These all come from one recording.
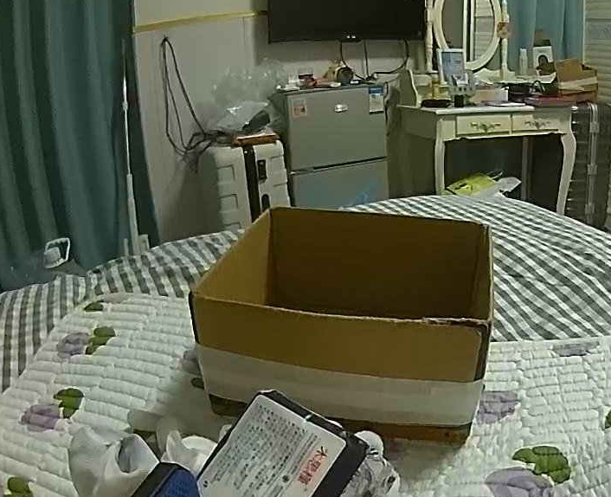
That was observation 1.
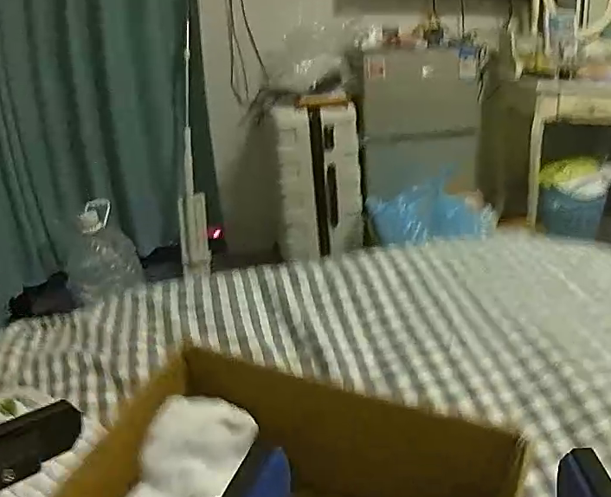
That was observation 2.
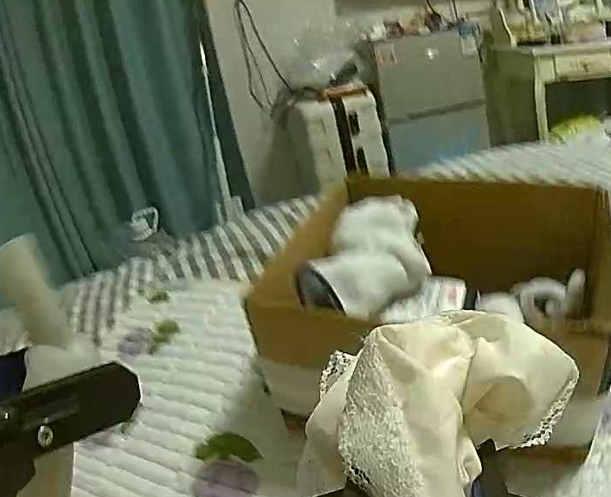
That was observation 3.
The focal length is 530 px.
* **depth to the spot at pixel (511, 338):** 0.11 m
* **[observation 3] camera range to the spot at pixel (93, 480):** 0.36 m
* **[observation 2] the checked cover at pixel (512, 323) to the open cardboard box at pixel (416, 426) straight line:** 0.23 m
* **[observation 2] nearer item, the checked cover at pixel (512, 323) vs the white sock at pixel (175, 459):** the white sock
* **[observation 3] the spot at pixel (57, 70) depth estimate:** 1.96 m
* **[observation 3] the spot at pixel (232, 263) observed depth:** 0.57 m
